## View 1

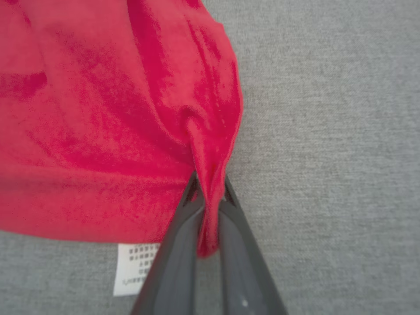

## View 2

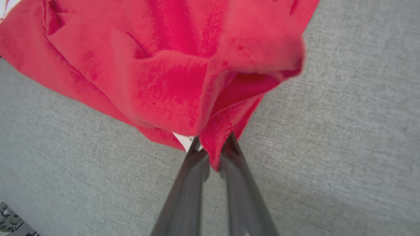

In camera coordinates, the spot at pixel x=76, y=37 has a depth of 13.0cm.
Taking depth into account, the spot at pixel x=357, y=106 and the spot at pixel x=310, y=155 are 3.9cm apart.
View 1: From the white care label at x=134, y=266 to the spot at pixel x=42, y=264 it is 4.3cm.
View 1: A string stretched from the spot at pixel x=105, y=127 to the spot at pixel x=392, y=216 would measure 13.2cm.
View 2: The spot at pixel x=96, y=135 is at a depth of 13.9cm.
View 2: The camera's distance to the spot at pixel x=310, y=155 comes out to 10.3cm.
